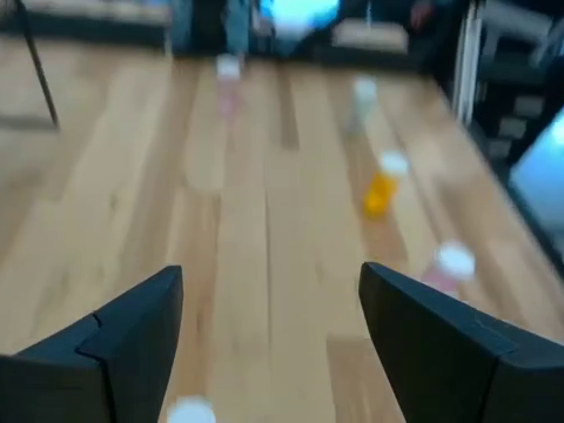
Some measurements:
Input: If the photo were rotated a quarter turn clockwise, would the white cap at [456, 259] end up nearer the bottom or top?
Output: bottom
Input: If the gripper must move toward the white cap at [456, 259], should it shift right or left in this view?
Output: right
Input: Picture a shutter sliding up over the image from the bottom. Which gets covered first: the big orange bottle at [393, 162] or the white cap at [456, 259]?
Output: the white cap
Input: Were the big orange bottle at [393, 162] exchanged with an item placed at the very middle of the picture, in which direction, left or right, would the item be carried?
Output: right
